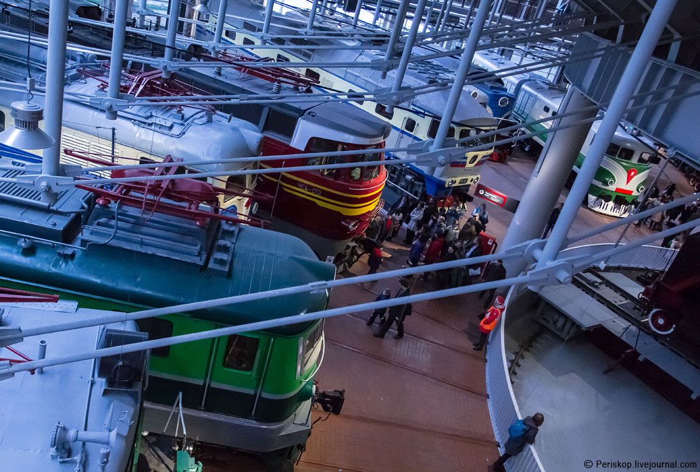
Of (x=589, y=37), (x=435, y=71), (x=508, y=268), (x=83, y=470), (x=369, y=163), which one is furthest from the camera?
(x=435, y=71)

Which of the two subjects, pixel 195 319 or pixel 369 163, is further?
pixel 369 163

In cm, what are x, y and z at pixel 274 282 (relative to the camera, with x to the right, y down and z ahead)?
(-91, 56, 721)

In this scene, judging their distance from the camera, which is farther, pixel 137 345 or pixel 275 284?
pixel 275 284

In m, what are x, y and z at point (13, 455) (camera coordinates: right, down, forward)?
(-2.20, 1.44, 3.93)

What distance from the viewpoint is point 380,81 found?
18391 mm

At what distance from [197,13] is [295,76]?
1912 cm

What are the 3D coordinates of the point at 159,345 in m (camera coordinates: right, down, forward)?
(-1.33, 0.76, 4.20)

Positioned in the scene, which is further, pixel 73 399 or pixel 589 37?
pixel 589 37

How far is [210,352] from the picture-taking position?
23.2 feet

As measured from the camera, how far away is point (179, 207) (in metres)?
7.30

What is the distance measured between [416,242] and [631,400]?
5.75 metres

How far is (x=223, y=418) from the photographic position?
7.38 m

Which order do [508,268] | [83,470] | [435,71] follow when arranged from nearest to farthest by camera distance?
[83,470]
[508,268]
[435,71]

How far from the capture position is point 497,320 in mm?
12070

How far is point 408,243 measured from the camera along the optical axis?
653 inches

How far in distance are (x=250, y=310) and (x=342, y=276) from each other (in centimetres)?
697

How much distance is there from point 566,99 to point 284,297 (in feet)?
38.0

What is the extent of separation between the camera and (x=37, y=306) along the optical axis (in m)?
5.24

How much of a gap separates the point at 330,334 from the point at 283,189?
136 inches

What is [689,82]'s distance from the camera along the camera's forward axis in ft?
24.8

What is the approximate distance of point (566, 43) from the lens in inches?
877

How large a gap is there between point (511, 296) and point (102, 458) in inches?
409
